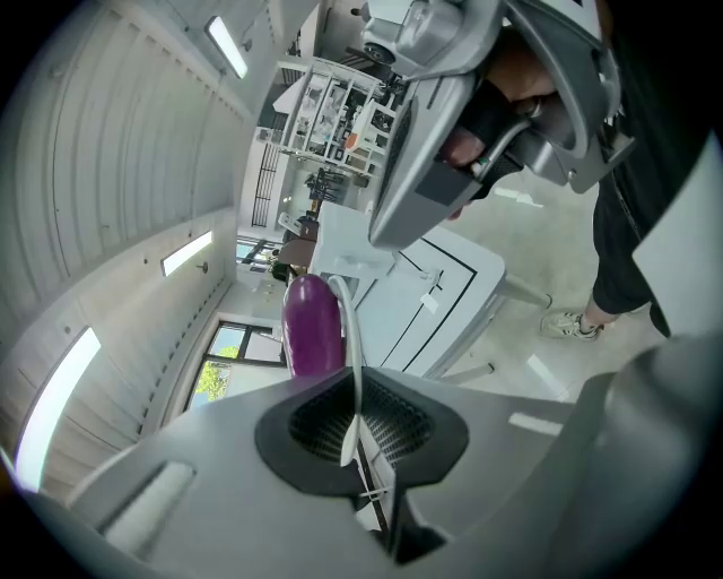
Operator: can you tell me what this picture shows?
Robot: a fisheye view from a grey gripper in a bright workshop-like room, with a shiny purple eggplant, a white table, a second gripper held in someone's hand, and a person's leg and shoe on the right.
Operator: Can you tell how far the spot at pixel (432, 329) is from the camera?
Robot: about 38.1 cm
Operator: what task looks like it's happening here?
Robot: handling an eggplant and a white cord-like item with grippers
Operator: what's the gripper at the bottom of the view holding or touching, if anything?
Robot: looks like a thin white cord-like object
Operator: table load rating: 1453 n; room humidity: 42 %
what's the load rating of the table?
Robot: 1453 n
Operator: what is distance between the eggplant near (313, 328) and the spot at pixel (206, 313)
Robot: about 352.4 cm
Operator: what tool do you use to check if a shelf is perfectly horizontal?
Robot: a spirit level
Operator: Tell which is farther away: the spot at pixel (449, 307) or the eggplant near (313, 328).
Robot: the spot at pixel (449, 307)
